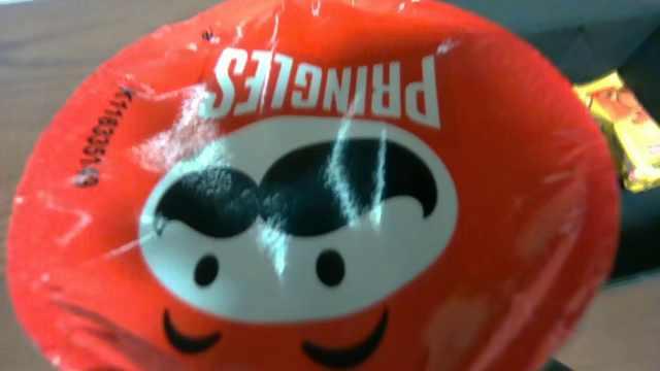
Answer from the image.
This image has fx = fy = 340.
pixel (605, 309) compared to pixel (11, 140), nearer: pixel (605, 309)
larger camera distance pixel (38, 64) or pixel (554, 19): pixel (38, 64)
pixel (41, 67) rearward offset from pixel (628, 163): 9 cm
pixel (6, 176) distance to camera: 29 cm
